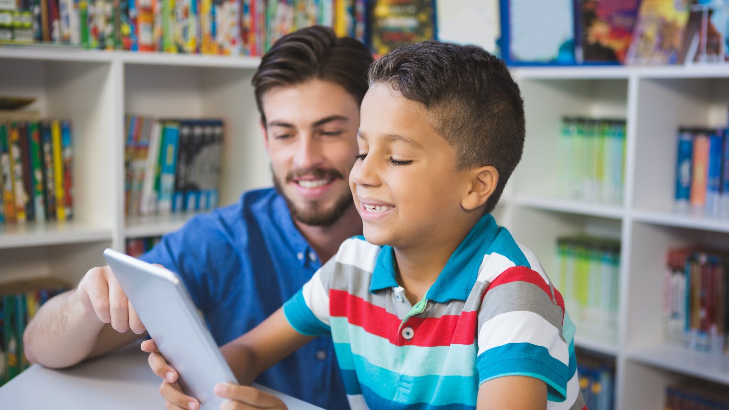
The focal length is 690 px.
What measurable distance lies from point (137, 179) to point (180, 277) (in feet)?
2.75

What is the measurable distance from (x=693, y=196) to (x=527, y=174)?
1.75 ft

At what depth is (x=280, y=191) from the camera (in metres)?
1.50

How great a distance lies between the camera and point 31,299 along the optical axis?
1.90m

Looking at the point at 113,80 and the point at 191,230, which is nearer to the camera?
the point at 191,230

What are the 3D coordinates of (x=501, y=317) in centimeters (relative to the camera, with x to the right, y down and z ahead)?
(17, 14, 86)

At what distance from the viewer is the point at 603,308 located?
2.35 meters

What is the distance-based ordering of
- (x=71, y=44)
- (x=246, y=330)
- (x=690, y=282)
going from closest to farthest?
1. (x=246, y=330)
2. (x=71, y=44)
3. (x=690, y=282)

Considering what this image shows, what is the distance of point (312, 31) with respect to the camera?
5.02 ft

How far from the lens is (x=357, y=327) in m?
1.07

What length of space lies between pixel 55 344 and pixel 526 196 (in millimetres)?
1675

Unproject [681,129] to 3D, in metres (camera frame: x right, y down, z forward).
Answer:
(0.98, -0.23, 2.15)

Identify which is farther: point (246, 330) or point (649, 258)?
point (649, 258)

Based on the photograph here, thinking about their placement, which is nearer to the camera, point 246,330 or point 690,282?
point 246,330

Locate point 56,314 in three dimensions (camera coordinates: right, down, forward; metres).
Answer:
(-0.51, 0.18, 1.16)

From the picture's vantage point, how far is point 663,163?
213 cm

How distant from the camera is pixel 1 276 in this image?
203 cm

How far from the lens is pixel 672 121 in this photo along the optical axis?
7.02ft

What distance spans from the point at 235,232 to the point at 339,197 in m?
0.23

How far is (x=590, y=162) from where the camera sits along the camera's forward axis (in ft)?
7.84

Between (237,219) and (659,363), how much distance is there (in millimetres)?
1339

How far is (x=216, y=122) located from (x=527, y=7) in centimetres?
112

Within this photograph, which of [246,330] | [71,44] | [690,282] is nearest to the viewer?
[246,330]
